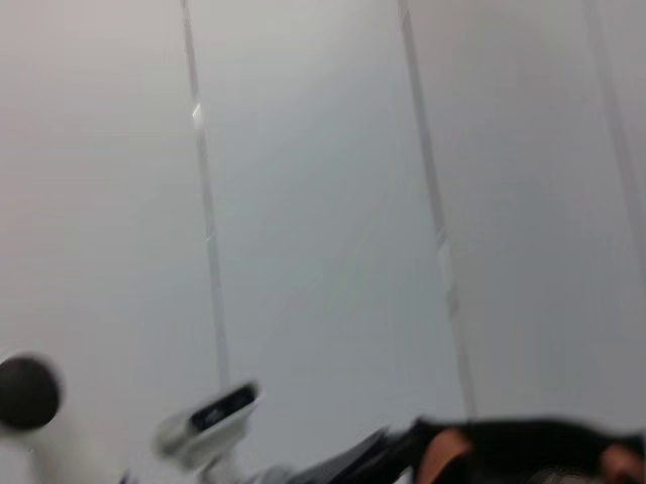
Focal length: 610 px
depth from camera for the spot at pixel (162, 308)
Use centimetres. 89.3 centimetres
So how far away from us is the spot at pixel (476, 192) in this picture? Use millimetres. 973 millimetres
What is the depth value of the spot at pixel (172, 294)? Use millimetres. 900 millimetres
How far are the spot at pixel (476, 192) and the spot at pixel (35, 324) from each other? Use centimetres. 67.7 centimetres
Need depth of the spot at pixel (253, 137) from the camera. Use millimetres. 983 millimetres
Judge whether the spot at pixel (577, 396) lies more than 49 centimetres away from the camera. Yes
